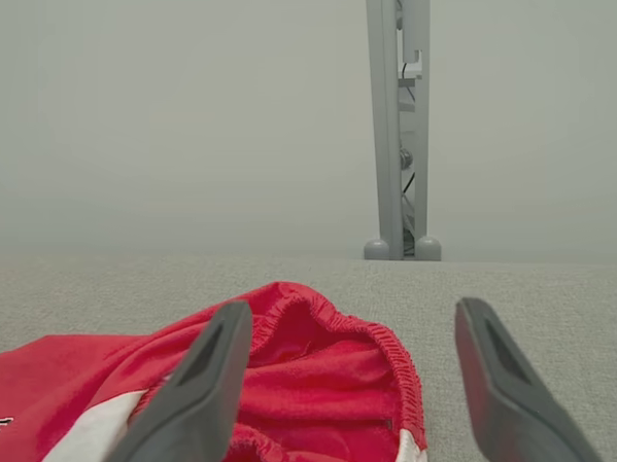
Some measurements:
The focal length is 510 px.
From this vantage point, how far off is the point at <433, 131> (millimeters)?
roughly 675 millimeters
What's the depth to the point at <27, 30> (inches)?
roughly 28.3 inches
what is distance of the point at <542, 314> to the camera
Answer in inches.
roughly 13.8 inches
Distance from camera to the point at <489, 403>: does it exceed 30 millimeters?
yes
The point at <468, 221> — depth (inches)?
roughly 28.3 inches
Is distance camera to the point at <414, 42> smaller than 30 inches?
yes
